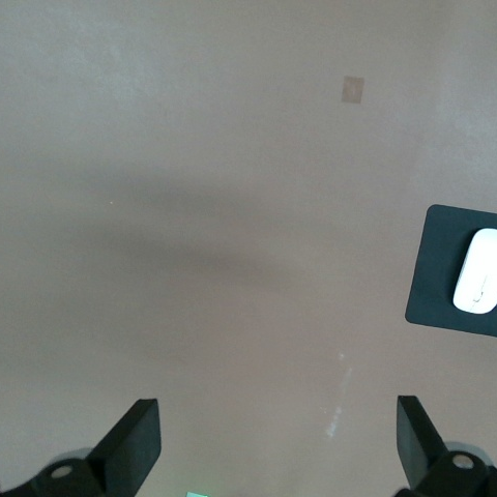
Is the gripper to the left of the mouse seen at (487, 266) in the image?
Yes
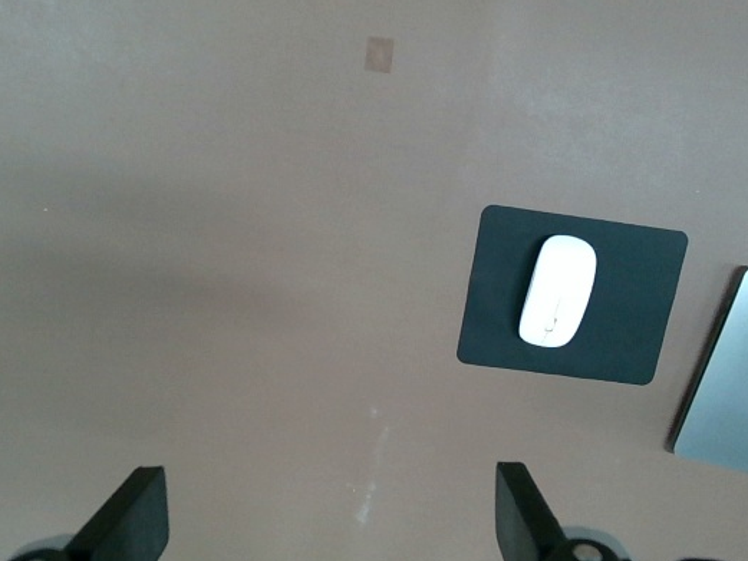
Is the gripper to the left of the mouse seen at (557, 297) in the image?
Yes
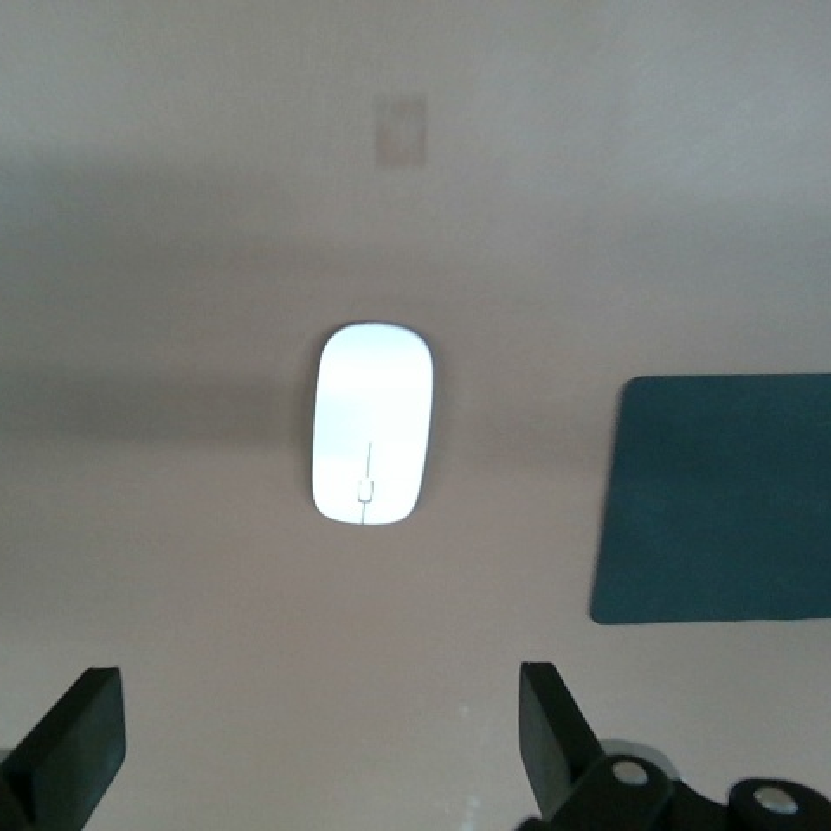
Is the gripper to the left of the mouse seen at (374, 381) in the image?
Yes
